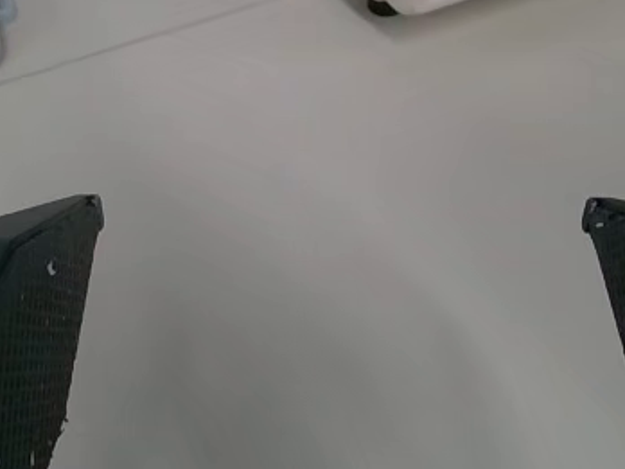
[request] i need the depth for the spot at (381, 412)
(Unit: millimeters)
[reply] Around 203 mm.
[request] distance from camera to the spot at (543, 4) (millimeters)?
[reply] The depth is 308 mm.
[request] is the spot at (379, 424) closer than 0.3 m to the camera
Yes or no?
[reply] Yes
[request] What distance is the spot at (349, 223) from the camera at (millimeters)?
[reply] About 240 mm from the camera.
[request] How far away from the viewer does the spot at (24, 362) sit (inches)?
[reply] Its depth is about 2.9 in.
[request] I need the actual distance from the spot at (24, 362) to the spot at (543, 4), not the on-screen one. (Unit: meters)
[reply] It's about 0.293 m.
